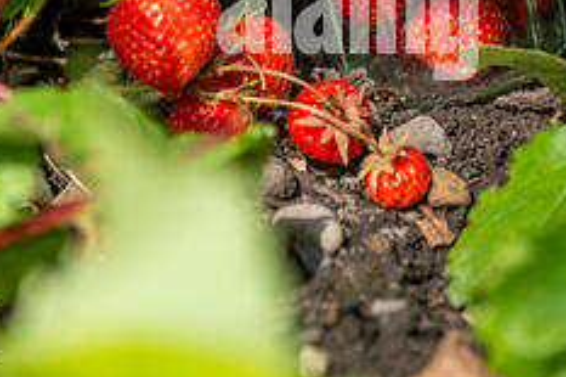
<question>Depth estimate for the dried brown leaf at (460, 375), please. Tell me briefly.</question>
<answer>18.0 in.</answer>
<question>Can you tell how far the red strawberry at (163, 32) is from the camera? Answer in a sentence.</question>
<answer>The red strawberry at (163, 32) sits about 21.2 in away.</answer>
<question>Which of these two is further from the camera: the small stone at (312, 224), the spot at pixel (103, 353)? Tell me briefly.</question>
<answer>The small stone at (312, 224), I'd say.</answer>
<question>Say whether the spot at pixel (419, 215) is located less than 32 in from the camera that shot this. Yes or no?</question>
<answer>yes</answer>
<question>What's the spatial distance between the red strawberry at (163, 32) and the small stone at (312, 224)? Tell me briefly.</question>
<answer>2.8 in or so.</answer>
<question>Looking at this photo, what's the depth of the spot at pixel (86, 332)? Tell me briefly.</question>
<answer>About 13.6 in from the camera.</answer>
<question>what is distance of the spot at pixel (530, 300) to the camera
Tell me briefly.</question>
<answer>About 15.7 in from the camera.</answer>
